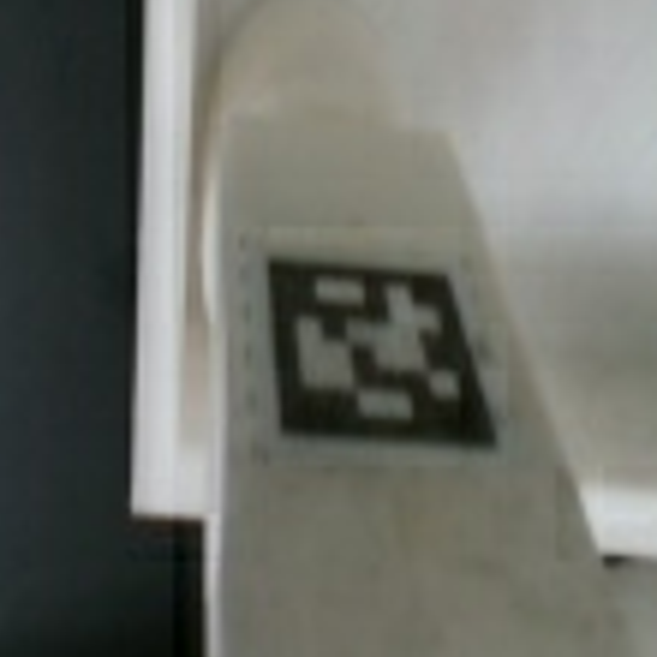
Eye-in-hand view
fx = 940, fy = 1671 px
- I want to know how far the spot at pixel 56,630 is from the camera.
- 7.1 inches.
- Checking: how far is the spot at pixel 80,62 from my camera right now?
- 6.0 inches.
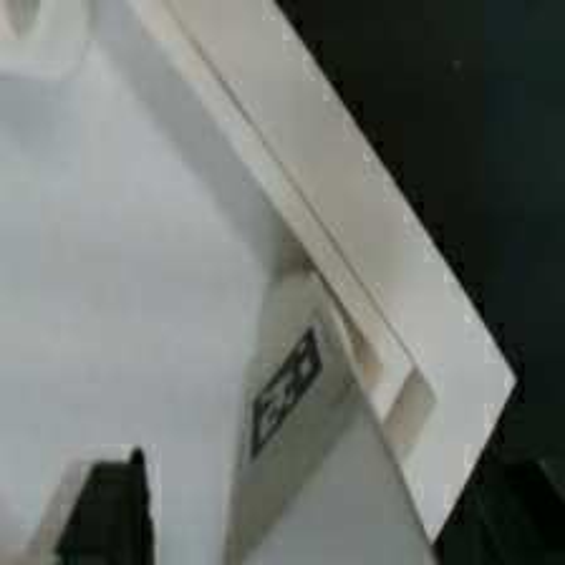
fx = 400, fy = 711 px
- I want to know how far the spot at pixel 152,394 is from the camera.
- 6.1 inches.
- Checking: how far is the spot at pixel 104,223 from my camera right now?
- 5.7 inches.
